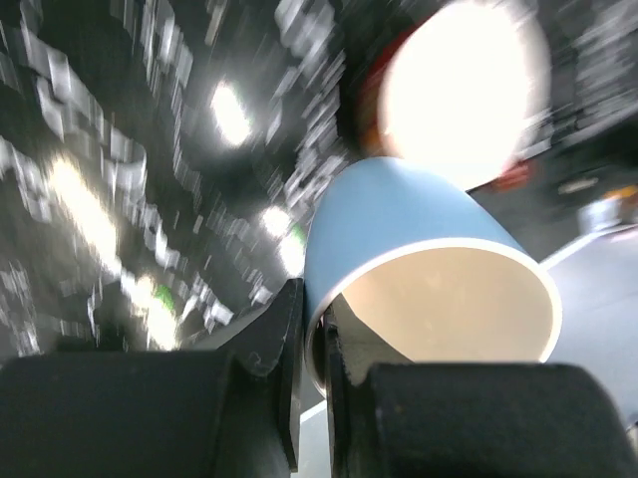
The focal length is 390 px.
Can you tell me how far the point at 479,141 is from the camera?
0.27 m

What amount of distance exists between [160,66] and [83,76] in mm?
47

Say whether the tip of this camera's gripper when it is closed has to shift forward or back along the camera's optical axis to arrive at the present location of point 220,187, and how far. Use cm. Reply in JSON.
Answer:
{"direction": "forward", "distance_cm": 13.8}

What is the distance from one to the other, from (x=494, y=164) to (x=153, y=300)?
0.27 m

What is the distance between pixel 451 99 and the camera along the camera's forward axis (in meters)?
0.25

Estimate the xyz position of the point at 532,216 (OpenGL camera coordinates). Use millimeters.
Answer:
(227, 28, -412)

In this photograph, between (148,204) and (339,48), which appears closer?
(148,204)

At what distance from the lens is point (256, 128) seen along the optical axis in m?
0.29

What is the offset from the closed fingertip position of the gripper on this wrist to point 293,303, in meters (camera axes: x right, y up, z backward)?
(-0.006, 0.001, 0.034)

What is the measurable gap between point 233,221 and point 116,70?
0.12m

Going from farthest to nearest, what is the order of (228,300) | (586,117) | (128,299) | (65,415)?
(586,117) > (228,300) > (128,299) > (65,415)

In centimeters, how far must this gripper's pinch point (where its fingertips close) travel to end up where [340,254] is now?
4.1

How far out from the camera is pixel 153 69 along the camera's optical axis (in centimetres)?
25.2

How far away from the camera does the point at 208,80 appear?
266mm

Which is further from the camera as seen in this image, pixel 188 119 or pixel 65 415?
pixel 188 119

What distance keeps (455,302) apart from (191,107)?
0.21 m

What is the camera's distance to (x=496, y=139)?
271 millimetres

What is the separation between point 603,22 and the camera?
1.267ft

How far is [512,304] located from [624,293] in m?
0.51

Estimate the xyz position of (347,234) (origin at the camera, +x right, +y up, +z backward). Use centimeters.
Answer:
(0.8, 0.3, -11.9)

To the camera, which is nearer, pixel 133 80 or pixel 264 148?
pixel 133 80

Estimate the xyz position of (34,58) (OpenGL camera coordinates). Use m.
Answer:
(-0.169, 0.109, -0.228)

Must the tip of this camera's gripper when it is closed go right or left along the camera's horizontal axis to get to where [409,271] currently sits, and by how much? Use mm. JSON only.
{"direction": "right", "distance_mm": 45}

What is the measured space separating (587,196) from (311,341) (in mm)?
450

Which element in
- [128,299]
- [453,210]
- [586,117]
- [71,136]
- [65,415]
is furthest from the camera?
[586,117]

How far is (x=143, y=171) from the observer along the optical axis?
0.27 meters

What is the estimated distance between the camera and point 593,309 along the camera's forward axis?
0.50m
